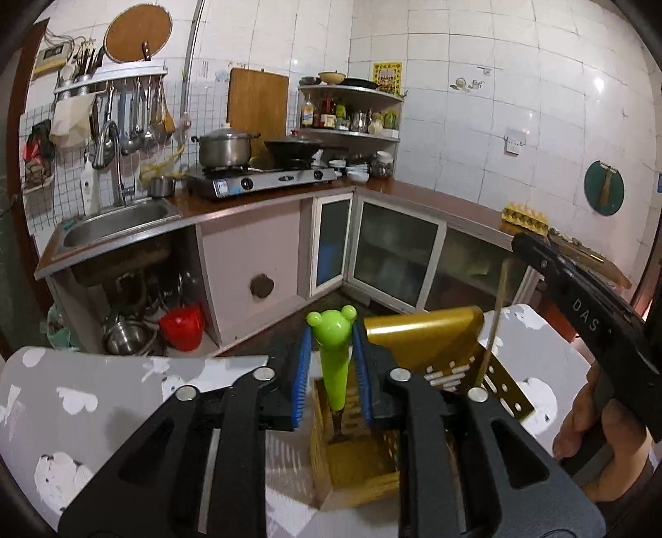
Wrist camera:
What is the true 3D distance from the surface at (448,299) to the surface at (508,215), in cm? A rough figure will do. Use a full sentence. From the surface at (448,299) to the surface at (508,215) it is 59 cm.
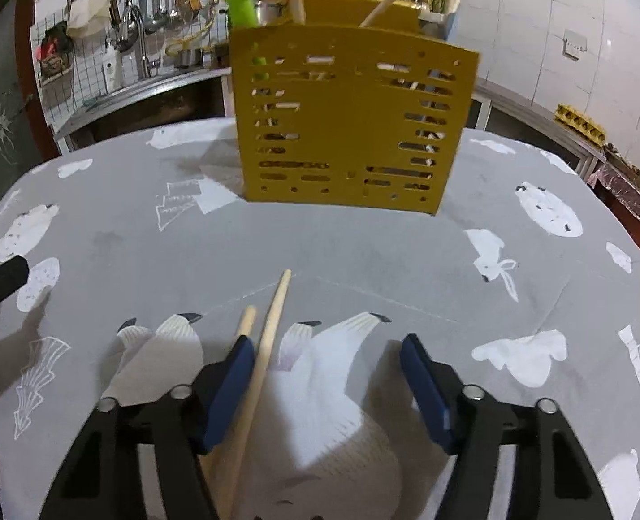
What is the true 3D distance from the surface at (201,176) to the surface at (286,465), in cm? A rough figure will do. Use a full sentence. From the surface at (201,176) to the surface at (286,465) it is 23 cm.
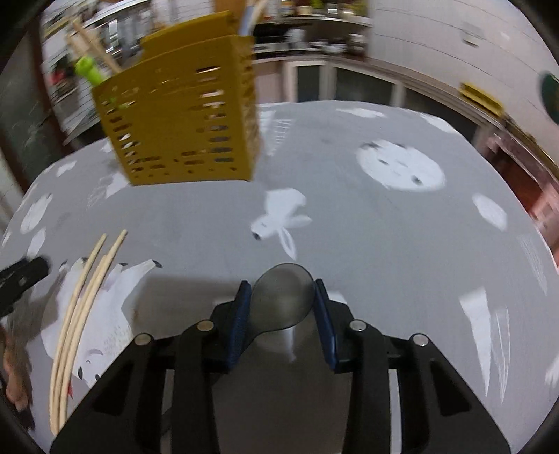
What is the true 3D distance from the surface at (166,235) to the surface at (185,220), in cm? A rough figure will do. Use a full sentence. From the surface at (166,235) to the surface at (185,220) it is 2 cm.
